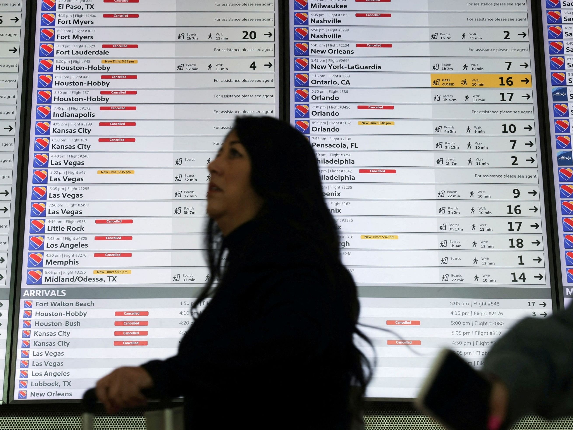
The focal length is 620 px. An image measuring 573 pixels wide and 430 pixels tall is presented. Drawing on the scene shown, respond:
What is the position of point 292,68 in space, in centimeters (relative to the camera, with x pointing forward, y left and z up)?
(249, -2, 59)

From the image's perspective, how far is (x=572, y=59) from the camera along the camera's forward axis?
2.56 meters

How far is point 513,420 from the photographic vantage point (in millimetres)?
400

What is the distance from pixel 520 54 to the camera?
2.55 meters

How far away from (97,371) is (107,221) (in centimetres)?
55

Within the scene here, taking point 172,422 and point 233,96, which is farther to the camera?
point 233,96

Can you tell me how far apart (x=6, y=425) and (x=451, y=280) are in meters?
1.71

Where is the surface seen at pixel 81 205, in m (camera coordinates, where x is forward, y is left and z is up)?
(2.33, 0.78, 0.04)

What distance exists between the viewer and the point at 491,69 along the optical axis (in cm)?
252

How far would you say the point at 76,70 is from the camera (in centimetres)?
244

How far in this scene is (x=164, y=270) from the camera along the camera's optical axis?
2.29m

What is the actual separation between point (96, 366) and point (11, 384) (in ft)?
1.02

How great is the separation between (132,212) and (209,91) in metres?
0.57

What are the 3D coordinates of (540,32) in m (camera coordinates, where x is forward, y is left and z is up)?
(2.58, -1.05, 0.75)

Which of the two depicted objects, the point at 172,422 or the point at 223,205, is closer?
the point at 172,422

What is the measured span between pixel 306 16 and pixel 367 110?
1.57ft

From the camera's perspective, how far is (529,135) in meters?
2.47

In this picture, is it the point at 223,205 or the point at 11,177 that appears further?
the point at 11,177

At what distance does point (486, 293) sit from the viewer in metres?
2.33

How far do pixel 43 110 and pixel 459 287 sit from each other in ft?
5.75

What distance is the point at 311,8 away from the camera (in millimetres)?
2548

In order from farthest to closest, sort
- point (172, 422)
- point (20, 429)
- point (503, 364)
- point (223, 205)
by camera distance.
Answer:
point (20, 429)
point (223, 205)
point (172, 422)
point (503, 364)

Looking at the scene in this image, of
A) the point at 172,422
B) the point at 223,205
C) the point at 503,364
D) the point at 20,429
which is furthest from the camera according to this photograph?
the point at 20,429
